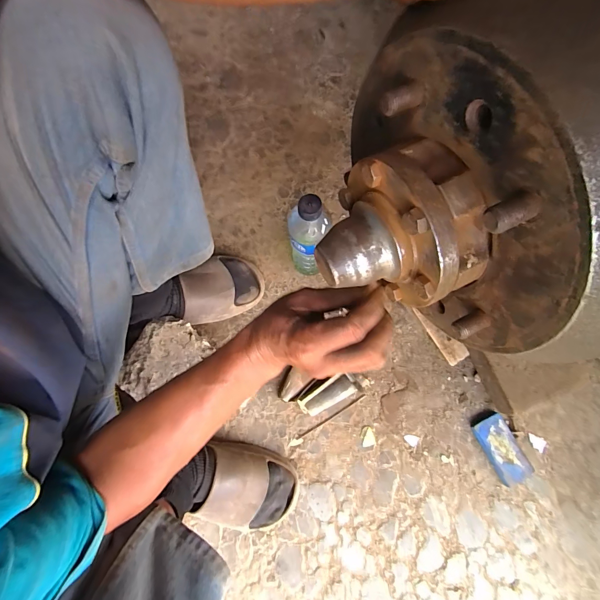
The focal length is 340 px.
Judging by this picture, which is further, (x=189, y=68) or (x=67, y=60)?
(x=189, y=68)

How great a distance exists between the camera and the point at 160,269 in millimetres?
475

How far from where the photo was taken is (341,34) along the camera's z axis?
2.602 ft

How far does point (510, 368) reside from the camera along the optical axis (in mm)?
581

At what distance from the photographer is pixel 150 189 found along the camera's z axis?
332 millimetres

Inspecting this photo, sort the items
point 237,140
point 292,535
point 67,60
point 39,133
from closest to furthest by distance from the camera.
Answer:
point 67,60 < point 39,133 < point 292,535 < point 237,140

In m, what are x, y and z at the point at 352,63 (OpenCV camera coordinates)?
(0.120, -0.541, 0.770)

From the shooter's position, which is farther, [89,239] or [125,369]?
[125,369]

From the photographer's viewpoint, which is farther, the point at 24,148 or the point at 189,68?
the point at 189,68

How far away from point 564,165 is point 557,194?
0.042 feet

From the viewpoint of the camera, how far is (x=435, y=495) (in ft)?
1.88

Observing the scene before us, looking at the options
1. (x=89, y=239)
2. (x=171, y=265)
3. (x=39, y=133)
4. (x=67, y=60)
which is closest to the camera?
(x=67, y=60)

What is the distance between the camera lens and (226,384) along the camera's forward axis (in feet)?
1.07

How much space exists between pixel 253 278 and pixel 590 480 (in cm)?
67.9

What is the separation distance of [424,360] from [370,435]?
0.560 ft

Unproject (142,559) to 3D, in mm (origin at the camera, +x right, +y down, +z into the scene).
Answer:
(-165, 273, 354)

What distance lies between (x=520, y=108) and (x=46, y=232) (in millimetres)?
360

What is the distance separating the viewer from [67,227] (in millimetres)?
305

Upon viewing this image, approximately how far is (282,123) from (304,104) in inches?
2.57

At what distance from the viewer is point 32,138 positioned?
0.25 m

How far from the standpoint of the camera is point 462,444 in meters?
0.59

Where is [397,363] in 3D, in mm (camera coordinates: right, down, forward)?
(184, 120, 633)

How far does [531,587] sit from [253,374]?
58.5cm
